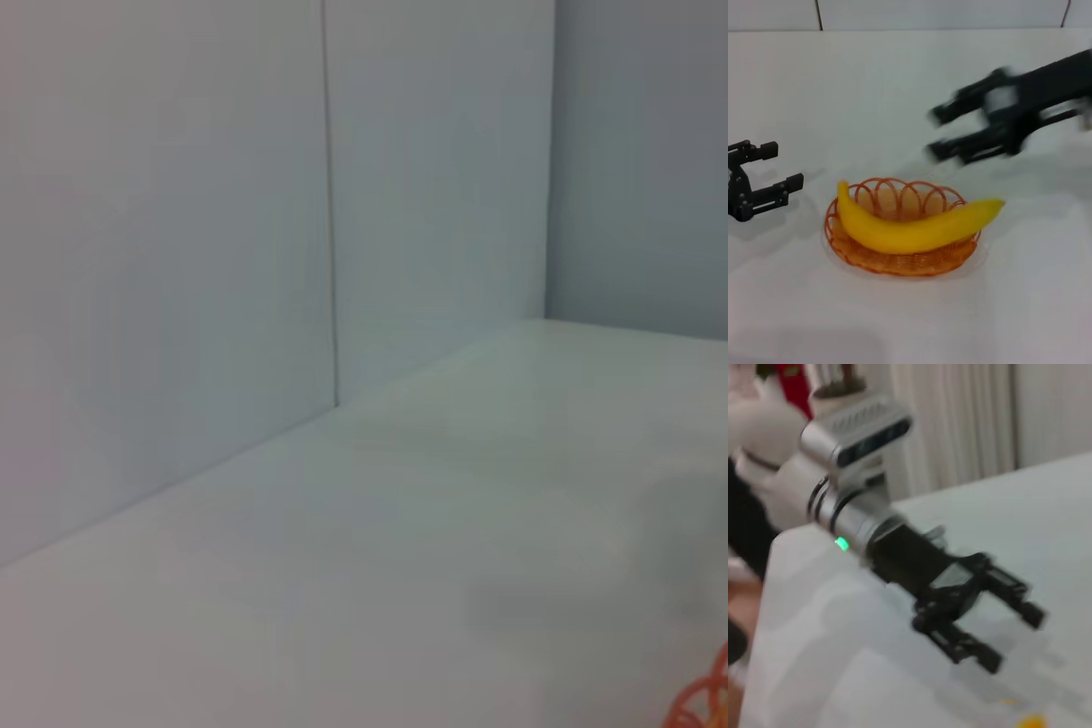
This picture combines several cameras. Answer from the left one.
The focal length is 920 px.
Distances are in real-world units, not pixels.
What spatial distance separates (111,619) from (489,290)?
0.532 meters

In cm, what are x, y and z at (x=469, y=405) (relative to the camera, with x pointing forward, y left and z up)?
(71.0, -8.1, -3.2)

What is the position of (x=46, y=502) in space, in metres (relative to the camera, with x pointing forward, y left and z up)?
(0.493, 0.170, -0.074)

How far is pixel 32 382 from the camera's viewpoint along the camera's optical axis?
47.2cm

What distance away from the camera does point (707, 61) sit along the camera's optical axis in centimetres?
83.1

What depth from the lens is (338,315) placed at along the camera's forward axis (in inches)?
26.79

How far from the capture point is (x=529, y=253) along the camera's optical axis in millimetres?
927

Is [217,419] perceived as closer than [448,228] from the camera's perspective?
Yes

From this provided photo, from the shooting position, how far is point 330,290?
0.666 meters

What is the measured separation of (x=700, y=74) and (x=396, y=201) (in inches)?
12.85

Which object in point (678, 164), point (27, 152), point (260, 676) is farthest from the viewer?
point (678, 164)

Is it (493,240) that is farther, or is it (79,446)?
(493,240)

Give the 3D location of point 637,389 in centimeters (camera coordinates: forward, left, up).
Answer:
(74.1, -21.7, -2.0)

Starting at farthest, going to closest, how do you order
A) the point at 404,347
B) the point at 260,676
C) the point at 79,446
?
the point at 404,347 > the point at 79,446 > the point at 260,676

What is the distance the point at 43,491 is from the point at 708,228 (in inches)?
25.42

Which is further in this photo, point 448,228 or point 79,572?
point 448,228

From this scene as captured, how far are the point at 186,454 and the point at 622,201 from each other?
535 mm

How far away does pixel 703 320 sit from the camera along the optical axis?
89.1cm

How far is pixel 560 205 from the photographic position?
94.2 centimetres

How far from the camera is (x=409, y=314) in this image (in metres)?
0.763

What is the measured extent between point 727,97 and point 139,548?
645mm

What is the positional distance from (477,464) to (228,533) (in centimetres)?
17.3

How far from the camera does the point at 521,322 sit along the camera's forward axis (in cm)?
93.9
